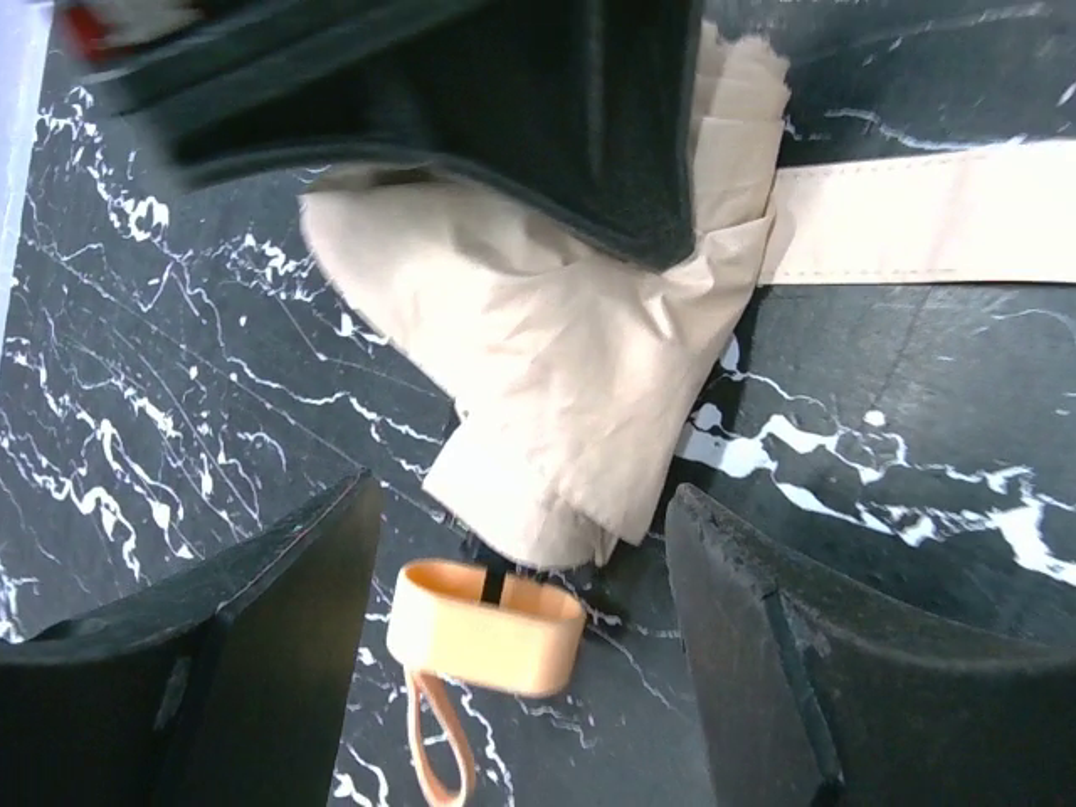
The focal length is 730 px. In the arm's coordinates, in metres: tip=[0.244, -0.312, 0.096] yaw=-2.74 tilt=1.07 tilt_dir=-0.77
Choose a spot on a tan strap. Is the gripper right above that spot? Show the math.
Tan strap: at (503, 646)
Where the gripper would land: (590, 491)
Offset right in the picture ~ -0.029 m
Offset up in the picture ~ -0.042 m
Picture right, in the arm's axes = (cos(yaw), sin(yaw)) = (cos(-2.74), sin(-2.74)) = (-0.920, -0.391)
Picture up, in the arm's axes = (-sin(yaw), cos(yaw)) = (0.391, -0.920)
Move = offset right * picture right + offset up * picture up = -0.029 * (-0.920, -0.391) + (-0.042) * (0.391, -0.920) = (0.010, 0.050) m
Target = tip + move = (0.244, -0.312) + (0.010, 0.050) = (0.254, -0.262) m
Length of the move = sqrt(0.010**2 + 0.050**2) = 0.051 m
Lined up (within 0.02 m)? 0.051 >= 0.02, so no
